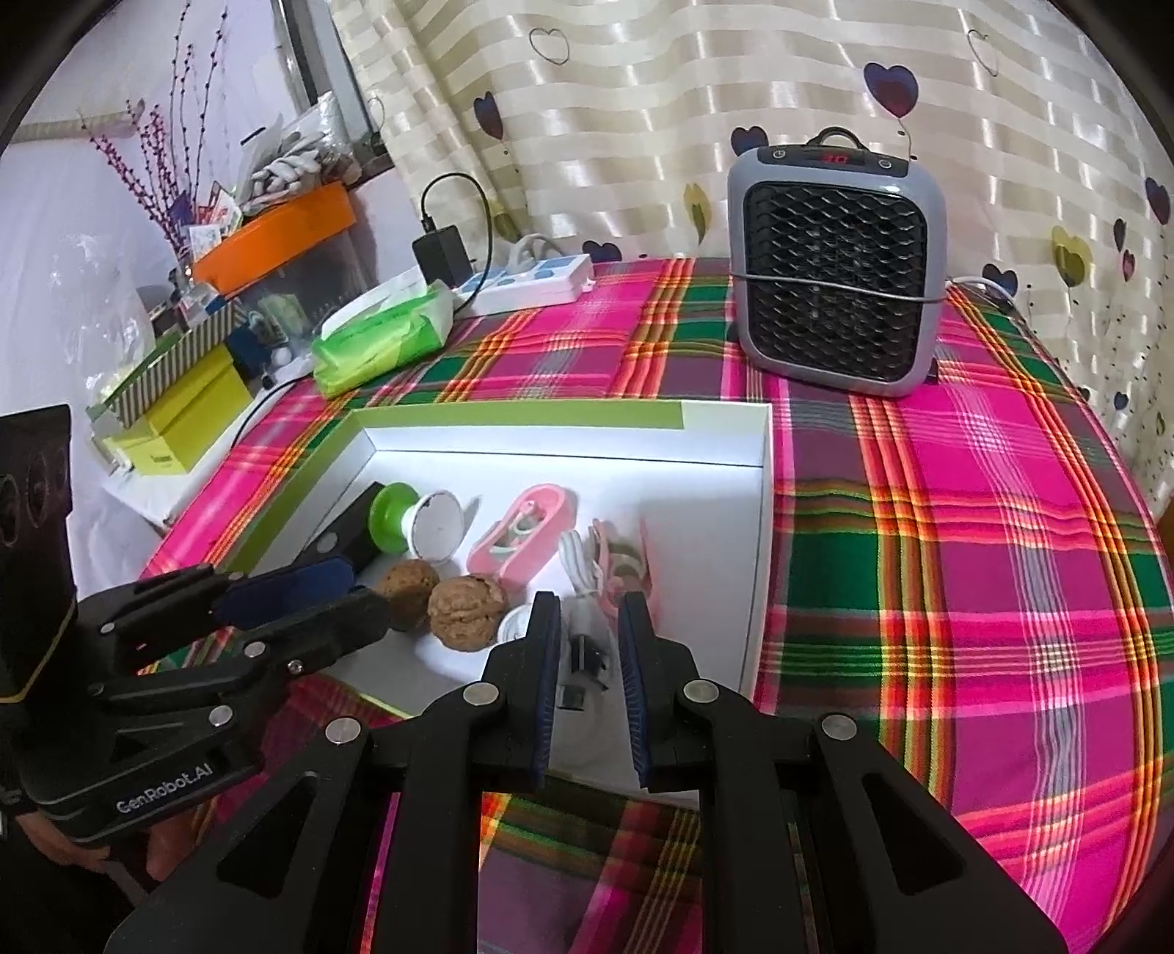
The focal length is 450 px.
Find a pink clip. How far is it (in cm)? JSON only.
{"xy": [521, 543], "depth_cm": 17.7}
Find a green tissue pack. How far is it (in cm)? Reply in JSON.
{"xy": [382, 330], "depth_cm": 35.7}
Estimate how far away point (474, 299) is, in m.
0.407
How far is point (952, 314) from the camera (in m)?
0.268
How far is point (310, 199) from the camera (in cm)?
42.7
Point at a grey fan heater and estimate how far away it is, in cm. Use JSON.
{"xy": [837, 271], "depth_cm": 17.6}
